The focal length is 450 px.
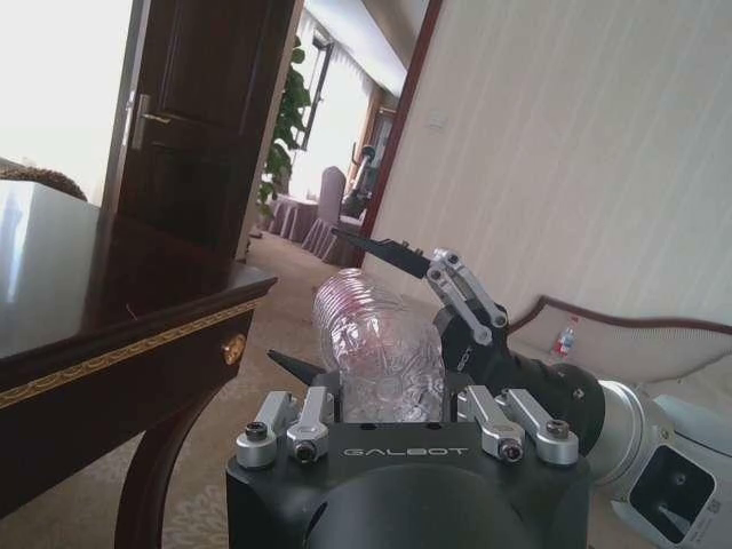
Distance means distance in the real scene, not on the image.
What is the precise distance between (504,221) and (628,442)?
6.868 ft

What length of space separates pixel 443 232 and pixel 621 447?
2.146 meters

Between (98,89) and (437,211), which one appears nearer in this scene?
(98,89)

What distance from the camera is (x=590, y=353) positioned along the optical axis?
216.9cm

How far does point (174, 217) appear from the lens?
7.458 ft

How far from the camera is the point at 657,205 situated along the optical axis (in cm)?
203.8

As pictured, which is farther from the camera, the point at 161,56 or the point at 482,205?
the point at 482,205

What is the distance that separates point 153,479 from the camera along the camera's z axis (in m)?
0.658

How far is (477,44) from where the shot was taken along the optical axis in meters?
2.213

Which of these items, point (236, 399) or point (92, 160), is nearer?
point (236, 399)

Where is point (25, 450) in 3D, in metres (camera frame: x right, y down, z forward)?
(-0.257, 0.130, 0.335)

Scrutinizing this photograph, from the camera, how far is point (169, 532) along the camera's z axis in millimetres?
1085

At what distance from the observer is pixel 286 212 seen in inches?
175.69

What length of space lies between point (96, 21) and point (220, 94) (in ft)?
1.855

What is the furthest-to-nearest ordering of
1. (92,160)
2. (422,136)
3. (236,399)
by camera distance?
(422,136), (92,160), (236,399)

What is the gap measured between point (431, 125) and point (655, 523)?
2285 mm

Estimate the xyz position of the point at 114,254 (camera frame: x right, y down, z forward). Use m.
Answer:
(-0.296, -0.027, 0.524)

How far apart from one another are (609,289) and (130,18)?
7.955 feet

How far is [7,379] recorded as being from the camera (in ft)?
0.981

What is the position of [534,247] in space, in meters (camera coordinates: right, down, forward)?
(0.832, -0.150, 2.237)

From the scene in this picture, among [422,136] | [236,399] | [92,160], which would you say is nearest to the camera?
[236,399]

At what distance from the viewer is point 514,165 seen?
2.228 m

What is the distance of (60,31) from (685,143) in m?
2.809
